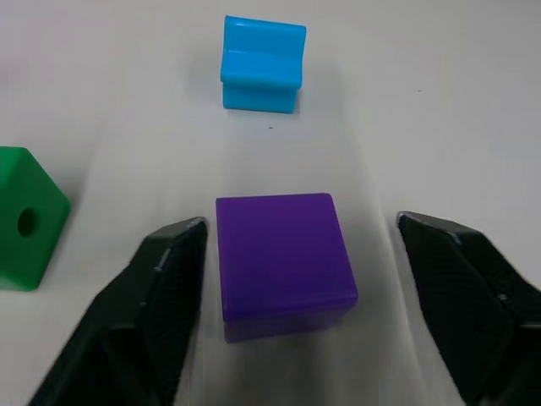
Pixel (x=46, y=262) and pixel (x=124, y=279): which is further from the camera? Use a full sentence. -> Out of pixel (x=46, y=262) and pixel (x=124, y=279), the one further from the camera is pixel (x=46, y=262).
Which one's nearer, pixel (x=416, y=324) or pixel (x=267, y=56)? Use a full sentence. -> Between pixel (x=416, y=324) and pixel (x=267, y=56), the one that comes first in depth is pixel (x=416, y=324).
What's the depth of pixel (x=26, y=364) in this frame? Use a full sentence. -> Relative to the camera, pixel (x=26, y=364) sits at a depth of 8.1 cm.
Distance of pixel (x=46, y=262) relative to pixel (x=416, y=324)? Use a full sentence. -> Taking depth into account, pixel (x=416, y=324) and pixel (x=46, y=262) are 10.9 cm apart.
